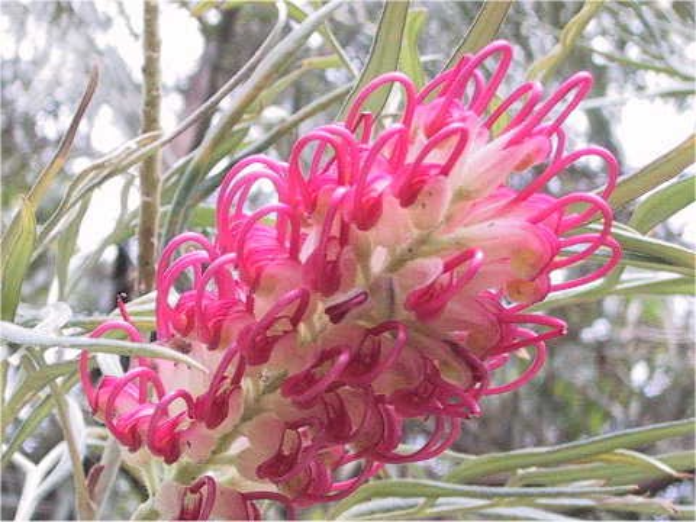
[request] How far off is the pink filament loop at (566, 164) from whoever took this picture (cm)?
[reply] Around 24.0 centimeters.
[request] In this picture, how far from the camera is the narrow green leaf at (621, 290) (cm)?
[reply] It's roughly 33.1 centimeters from the lens.
